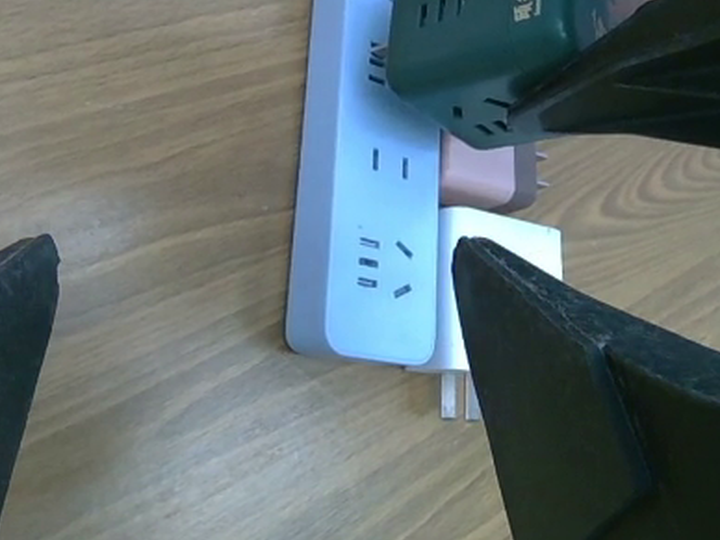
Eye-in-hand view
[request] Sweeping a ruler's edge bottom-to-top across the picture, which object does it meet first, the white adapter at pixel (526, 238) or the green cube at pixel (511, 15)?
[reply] the white adapter
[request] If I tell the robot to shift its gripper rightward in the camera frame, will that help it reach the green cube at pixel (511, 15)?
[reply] yes
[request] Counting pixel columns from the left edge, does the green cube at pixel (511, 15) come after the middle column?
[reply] yes
